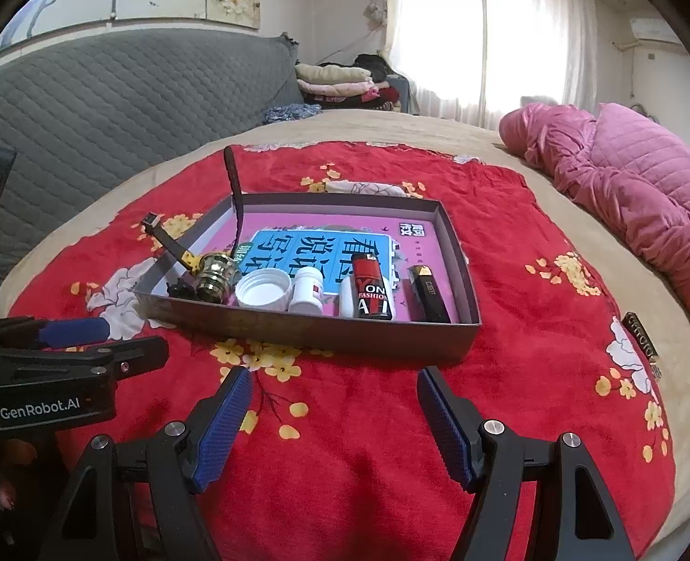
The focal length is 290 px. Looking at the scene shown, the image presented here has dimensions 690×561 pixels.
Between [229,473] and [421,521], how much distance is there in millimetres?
115

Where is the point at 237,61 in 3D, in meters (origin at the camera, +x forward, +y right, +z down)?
(1.013, -0.507, -1.075)

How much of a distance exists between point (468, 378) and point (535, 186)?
0.66m

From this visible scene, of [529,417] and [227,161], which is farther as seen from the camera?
[227,161]

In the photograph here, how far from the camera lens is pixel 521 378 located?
0.18 meters

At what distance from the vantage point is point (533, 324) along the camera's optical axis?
0.768 ft

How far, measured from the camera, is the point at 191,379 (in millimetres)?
185

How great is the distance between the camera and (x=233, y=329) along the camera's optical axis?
0.718 feet

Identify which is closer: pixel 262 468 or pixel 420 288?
pixel 262 468

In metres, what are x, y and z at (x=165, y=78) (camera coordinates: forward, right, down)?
(0.667, -0.621, -0.729)

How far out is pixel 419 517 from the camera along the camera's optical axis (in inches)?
4.43

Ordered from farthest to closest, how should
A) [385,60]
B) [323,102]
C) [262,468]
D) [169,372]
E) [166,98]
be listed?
[385,60]
[323,102]
[166,98]
[169,372]
[262,468]

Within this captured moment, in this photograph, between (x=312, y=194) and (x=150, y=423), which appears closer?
(x=150, y=423)

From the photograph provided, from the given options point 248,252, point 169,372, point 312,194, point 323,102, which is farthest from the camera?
point 323,102

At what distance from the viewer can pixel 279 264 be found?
0.963ft

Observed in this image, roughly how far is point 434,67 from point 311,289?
9.418ft

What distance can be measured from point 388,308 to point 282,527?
157 mm

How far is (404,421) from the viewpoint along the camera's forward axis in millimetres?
168

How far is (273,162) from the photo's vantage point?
23.98 inches

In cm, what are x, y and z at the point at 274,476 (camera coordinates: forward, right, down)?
(13.3, -4.0, 11.3)

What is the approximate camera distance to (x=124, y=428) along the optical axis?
14.1 cm

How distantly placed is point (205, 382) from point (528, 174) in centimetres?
90.1

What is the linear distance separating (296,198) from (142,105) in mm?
775
